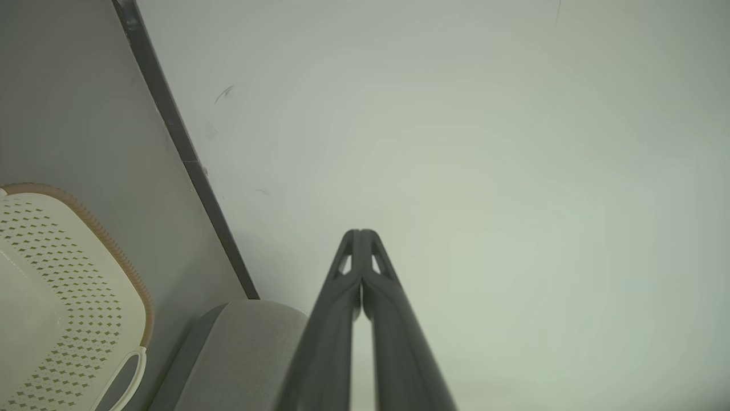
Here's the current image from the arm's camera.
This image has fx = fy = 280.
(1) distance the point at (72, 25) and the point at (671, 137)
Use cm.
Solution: 103.3 cm
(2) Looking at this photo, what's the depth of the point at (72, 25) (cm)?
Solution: 41.6 cm
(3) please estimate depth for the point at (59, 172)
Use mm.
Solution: 376 mm
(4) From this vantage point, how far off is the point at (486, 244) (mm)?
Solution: 618 mm
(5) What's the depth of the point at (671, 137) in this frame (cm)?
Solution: 45.2 cm
